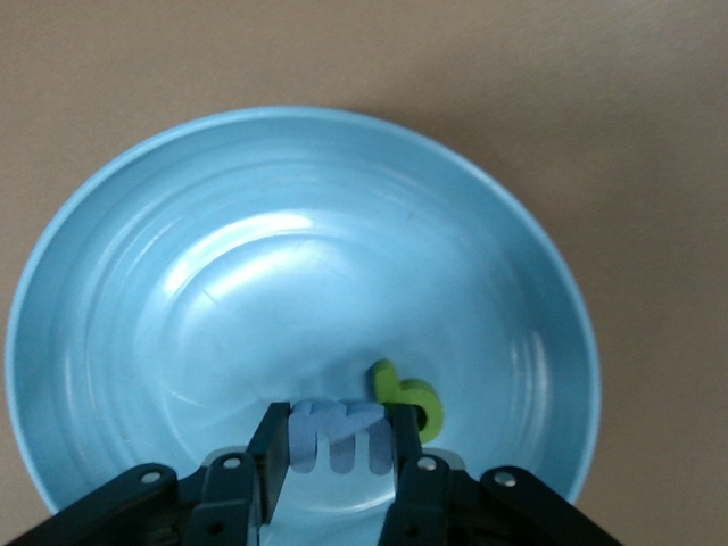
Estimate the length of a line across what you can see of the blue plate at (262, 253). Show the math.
Real size: about 18.2 cm
Opposite edges: (12, 311), (581, 300)
Apparent size = sqrt((581 - 12)^2 + (311 - 300)^2) = 569 px
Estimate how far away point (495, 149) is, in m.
0.15
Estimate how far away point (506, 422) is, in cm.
16.5
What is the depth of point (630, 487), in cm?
18.1
